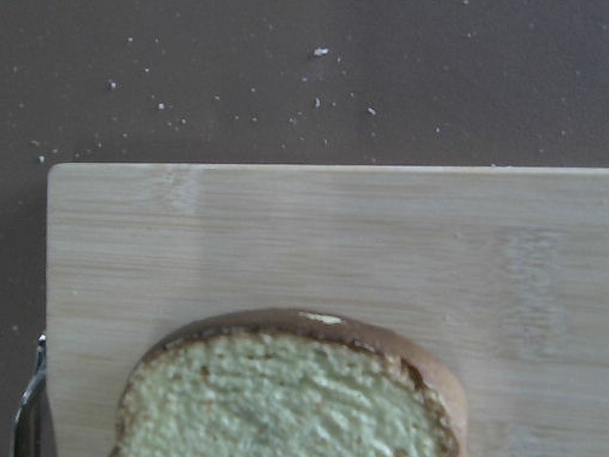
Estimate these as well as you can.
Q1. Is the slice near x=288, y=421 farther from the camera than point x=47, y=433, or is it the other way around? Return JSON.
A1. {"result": "point x=47, y=433"}

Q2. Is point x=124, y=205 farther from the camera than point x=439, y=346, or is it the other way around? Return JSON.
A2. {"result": "point x=124, y=205"}

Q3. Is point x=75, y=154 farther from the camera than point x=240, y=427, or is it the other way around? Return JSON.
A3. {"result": "point x=75, y=154"}

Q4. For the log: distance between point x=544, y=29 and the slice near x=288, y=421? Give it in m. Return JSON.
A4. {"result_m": 0.140}

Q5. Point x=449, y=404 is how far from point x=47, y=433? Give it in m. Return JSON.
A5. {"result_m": 0.157}

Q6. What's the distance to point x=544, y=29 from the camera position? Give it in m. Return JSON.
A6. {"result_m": 0.167}

